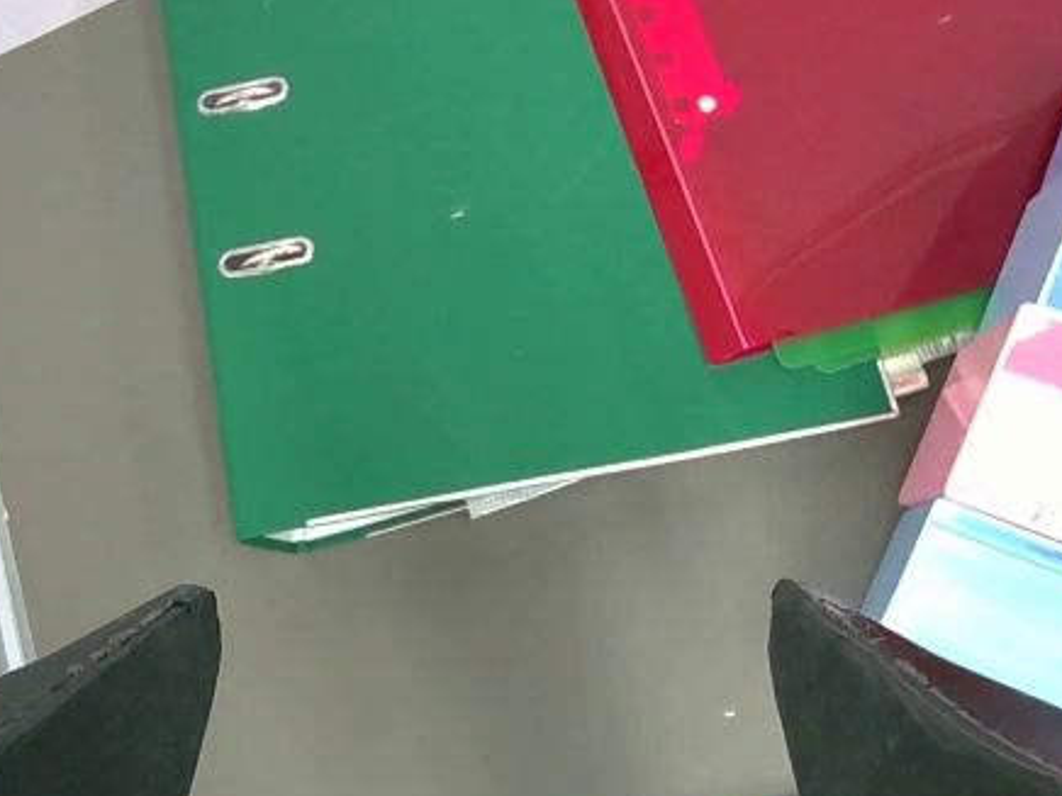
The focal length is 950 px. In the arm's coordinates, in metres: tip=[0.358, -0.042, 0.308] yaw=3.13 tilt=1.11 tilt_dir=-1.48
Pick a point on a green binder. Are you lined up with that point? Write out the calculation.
Green binder: at (446, 312)
Going straight down, the gripper lands at: (628, 668)
Error right in the picture ≈ -0.066 m
Error up in the picture ≈ 0.145 m
Picture right, in the arm's axes = (cos(yaw), sin(yaw)) = (cos(3.13), sin(3.13)) = (-1.000, 0.012)
Picture up, in the arm's axes = (-sin(yaw), cos(yaw)) = (-0.012, -1.000)
Move = error right × picture right + error up × picture up = -0.066 × (-1.000, 0.012) + 0.145 × (-0.012, -1.000) = (0.064, -0.146) m
Target = tip + move = (0.358, -0.042) + (0.064, -0.146) = (0.422, -0.188) m
Distance to move = √(0.064² + (-0.146)²) = 0.159 m
Lined up (within 0.02 m)? 0.159 ≥ 0.02, so no
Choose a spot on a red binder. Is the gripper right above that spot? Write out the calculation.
Red binder: at (841, 79)
Going straight down, the gripper lands at: (628, 668)
Error right in the picture ≈ 0.105 m
Error up in the picture ≈ 0.249 m
Picture right, in the arm's axes = (cos(yaw), sin(yaw)) = (cos(3.13), sin(3.13)) = (-1.000, 0.012)
Picture up, in the arm's axes = (-sin(yaw), cos(yaw)) = (-0.012, -1.000)
Move = error right × picture right + error up × picture up = 0.105 × (-1.000, 0.012) + 0.249 × (-0.012, -1.000) = (-0.108, -0.248) m
Target = tip + move = (0.358, -0.042) + (-0.108, -0.248) = (0.250, -0.290) m
Distance to move = √((-0.108)² + (-0.248)²) = 0.270 m
Lined up (within 0.02 m)? 0.270 ≥ 0.02, so no
